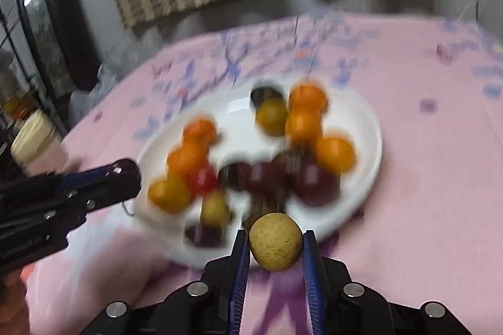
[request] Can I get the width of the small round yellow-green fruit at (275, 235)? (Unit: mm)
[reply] 23 millimetres, roughly.
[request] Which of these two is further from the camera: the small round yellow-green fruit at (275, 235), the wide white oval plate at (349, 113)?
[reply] The wide white oval plate.
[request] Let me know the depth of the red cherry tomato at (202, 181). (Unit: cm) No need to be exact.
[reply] Estimated at 24 centimetres.
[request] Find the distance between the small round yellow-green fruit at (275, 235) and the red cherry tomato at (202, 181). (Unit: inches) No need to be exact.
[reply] About 5 inches.
